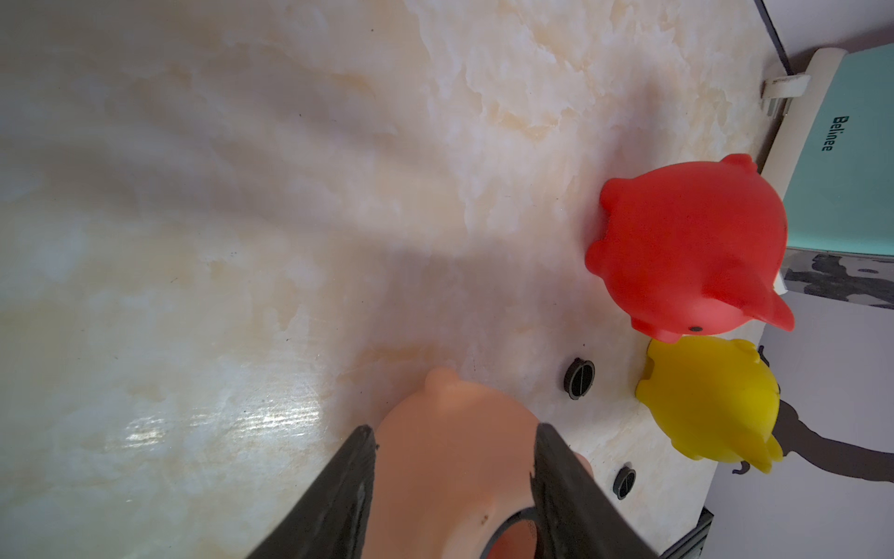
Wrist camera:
Q1. Flicking between left and right images of a stereo camera here, which would appear to jump less: the yellow piggy bank at pixel (x=709, y=389) or the red piggy bank at pixel (x=687, y=257)?
A1. the yellow piggy bank

Q2. To put the yellow piggy bank at pixel (x=709, y=389) at the image centre by turning the camera, should the camera turn right or left?
A2. right

Q3. To put the red piggy bank at pixel (x=687, y=257) at the image centre by sliding the object itself, should it move left or right?
A3. left

Q4. Suppose the yellow piggy bank at pixel (x=709, y=389) and the red piggy bank at pixel (x=687, y=257) were shifted, keeping their distances from the camera, so it looked straight through both. Which would be at the back, the yellow piggy bank at pixel (x=709, y=389) or the red piggy bank at pixel (x=687, y=257)?
A4. the yellow piggy bank

